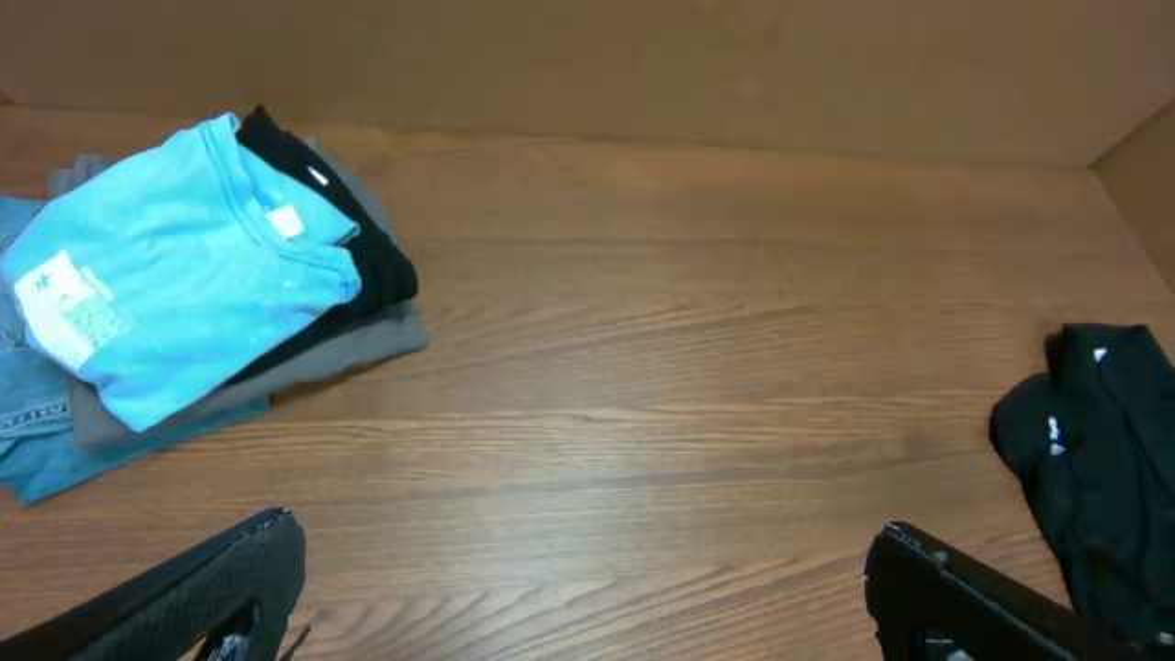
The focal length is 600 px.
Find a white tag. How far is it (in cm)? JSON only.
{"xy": [283, 217], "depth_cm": 51.9}
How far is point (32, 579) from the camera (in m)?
0.453
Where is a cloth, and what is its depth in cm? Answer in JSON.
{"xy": [173, 267], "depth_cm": 45.8}
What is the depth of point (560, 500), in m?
0.563
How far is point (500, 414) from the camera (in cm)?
58.9
